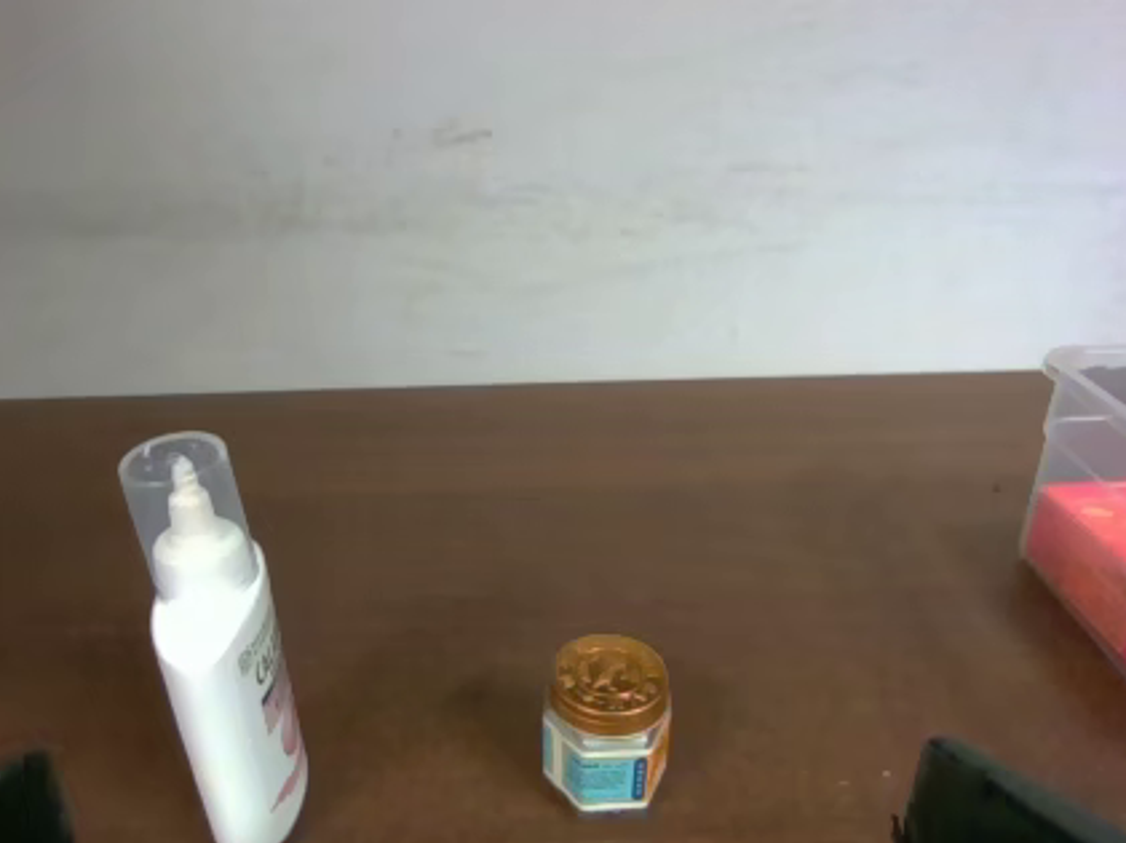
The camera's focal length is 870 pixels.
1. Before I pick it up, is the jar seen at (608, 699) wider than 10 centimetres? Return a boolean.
false
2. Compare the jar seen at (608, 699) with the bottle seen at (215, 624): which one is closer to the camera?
That's the bottle.
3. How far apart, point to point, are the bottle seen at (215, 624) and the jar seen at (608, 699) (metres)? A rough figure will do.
I get 0.13 metres.
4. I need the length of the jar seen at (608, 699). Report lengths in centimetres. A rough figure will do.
Estimated 6 centimetres.
